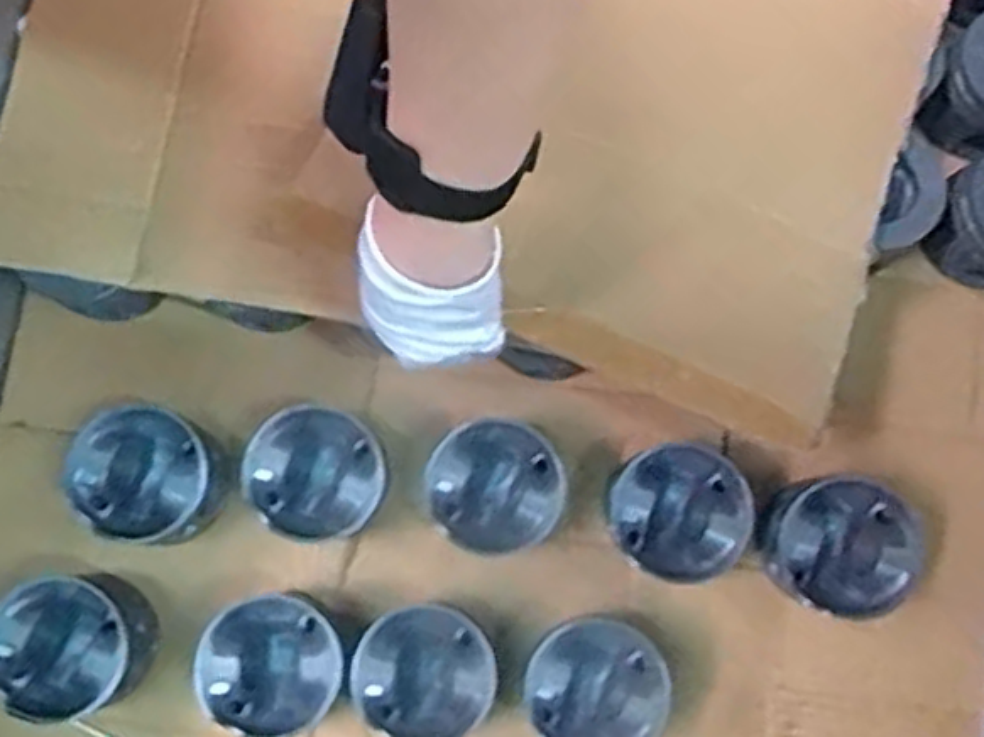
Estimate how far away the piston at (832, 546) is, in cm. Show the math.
Endpoints: (758, 544), (925, 544)
Physical size ≈ 11.1 cm
Size in pixels = 925 − 758 = 167 px
Focal length ≈ 1000 px
Distance = focal length × physical size / size in pixels = 1000 × 11.1 / 167 = 66.5 cm
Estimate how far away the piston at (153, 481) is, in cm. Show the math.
Endpoints: (61, 472), (226, 472)
Physical size ≈ 11.2 cm
Size in pixels = 226 − 61 = 165 px
Distance = focal length × physical size / size in pixels = 1000 × 11.2 / 165 = 67.9 cm
